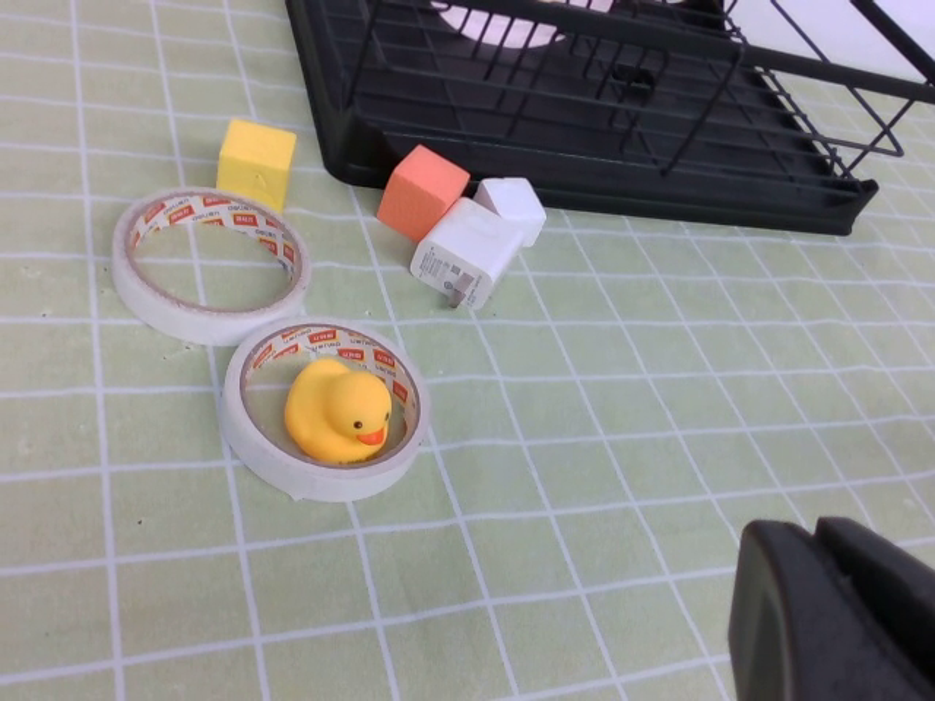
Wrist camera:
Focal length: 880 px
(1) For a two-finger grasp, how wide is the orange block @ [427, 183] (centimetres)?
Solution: Width-wise, the orange block @ [427, 183] comes in at 3.7 cm.
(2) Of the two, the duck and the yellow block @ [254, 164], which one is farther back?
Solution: Comparing the duck with the yellow block @ [254, 164], the object at greater depth is the yellow block.
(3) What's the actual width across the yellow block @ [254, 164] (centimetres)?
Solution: The true width of the yellow block @ [254, 164] is 3.3 cm.
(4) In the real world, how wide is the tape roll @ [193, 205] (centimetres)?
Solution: The real-world width of the tape roll @ [193, 205] is close to 9.1 cm.
